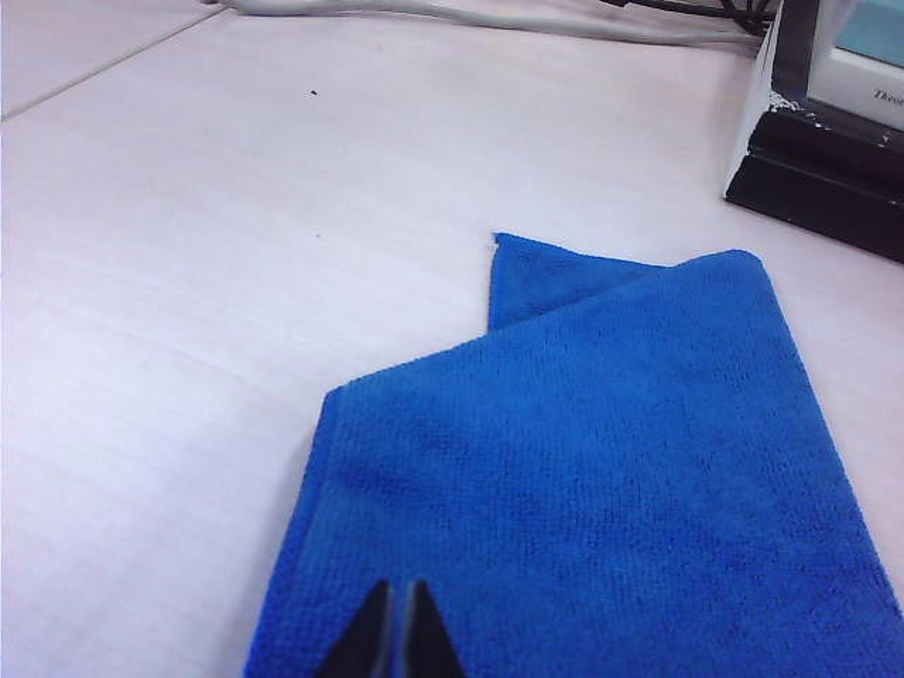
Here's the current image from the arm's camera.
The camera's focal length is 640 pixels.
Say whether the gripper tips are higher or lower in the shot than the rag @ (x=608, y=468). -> lower
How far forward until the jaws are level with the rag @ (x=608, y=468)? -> 8.2 cm
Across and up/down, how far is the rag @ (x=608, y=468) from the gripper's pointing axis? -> 5.1 cm to the right and 5.2 cm down
